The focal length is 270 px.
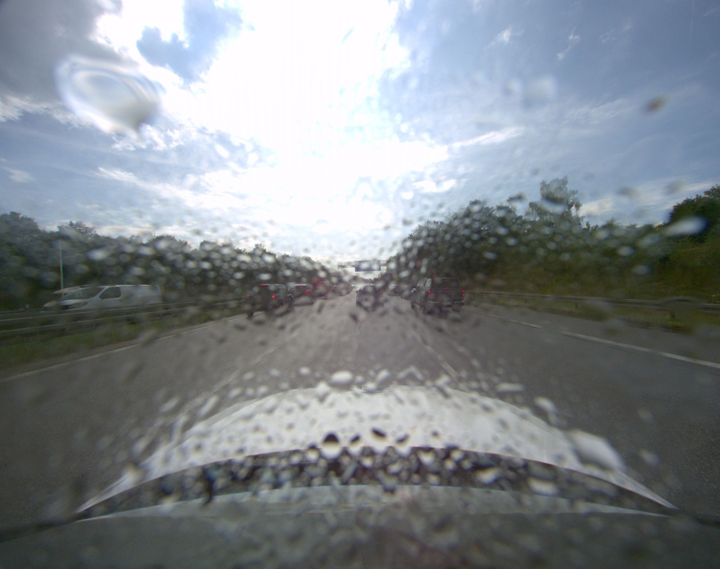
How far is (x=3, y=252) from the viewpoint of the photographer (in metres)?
26.5

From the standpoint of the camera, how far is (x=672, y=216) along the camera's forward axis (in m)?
56.9

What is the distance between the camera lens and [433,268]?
58.4 metres

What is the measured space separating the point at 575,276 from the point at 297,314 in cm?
2212

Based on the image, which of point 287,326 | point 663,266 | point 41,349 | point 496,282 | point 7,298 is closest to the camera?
point 41,349

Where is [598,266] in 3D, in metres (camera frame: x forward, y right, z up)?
(20.23, 17.51, 1.20)

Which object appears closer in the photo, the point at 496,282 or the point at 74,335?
the point at 74,335

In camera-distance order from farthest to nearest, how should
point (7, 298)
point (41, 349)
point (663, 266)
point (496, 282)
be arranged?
point (7, 298) > point (496, 282) > point (663, 266) > point (41, 349)

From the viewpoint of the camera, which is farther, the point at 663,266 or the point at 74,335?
the point at 663,266

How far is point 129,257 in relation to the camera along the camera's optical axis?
6429cm

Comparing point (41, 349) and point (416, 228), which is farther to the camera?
point (416, 228)

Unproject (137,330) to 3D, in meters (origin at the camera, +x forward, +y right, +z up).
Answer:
(8.47, -7.16, -1.48)

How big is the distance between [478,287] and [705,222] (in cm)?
5324

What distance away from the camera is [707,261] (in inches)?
542

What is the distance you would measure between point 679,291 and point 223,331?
2191cm

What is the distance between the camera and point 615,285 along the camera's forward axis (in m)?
17.9

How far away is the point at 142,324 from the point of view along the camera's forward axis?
9.11 metres

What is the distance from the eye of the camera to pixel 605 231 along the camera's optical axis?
129 ft

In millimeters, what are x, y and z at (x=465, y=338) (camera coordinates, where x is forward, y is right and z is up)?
(7386, 2760, -1497)

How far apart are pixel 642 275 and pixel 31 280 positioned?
331 feet

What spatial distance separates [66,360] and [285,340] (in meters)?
4.85

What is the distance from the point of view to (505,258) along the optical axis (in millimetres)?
34023

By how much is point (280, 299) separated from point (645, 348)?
41.9ft
